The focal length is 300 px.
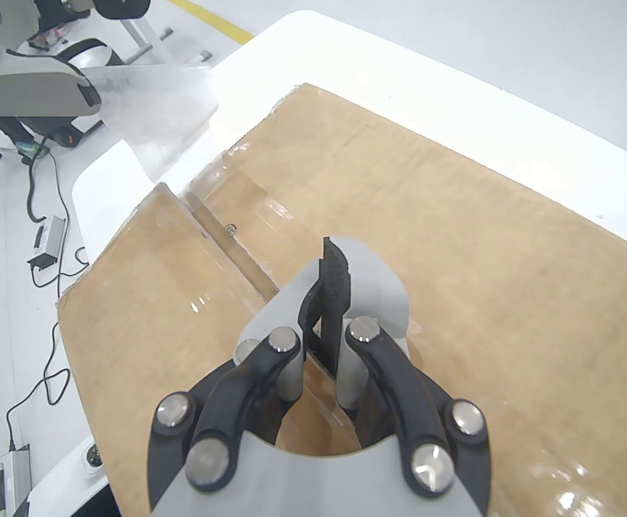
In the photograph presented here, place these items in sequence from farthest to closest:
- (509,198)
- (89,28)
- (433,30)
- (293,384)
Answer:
(89,28)
(433,30)
(509,198)
(293,384)

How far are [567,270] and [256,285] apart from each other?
14.2 centimetres

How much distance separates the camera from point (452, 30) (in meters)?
1.296

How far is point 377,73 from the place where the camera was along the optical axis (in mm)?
441

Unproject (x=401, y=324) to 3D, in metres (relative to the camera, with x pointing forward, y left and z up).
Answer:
(0.091, -0.026, -0.021)

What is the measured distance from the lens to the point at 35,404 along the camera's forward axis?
3.741 ft

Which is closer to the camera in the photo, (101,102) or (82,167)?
(101,102)

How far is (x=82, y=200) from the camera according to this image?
543 mm

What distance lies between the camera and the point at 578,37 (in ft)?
3.528

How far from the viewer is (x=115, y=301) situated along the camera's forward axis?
0.168 meters

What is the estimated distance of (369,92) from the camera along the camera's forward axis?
1.407 feet

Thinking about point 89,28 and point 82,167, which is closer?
point 82,167

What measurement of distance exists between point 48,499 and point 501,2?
2369 millimetres

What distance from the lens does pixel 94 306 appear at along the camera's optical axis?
17.3 centimetres

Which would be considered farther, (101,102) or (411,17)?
(411,17)

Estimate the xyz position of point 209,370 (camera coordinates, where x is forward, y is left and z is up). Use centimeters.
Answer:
(13.6, 4.9, -5.2)

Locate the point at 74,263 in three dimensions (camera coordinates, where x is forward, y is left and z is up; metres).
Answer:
(1.407, 1.138, -0.026)

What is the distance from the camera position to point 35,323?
52.31 inches

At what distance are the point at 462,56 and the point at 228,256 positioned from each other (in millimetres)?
1516

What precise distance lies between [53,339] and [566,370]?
1.694 m

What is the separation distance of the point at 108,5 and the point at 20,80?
4.38 inches

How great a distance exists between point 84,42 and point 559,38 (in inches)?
101.32

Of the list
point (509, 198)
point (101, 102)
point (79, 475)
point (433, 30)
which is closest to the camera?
point (101, 102)
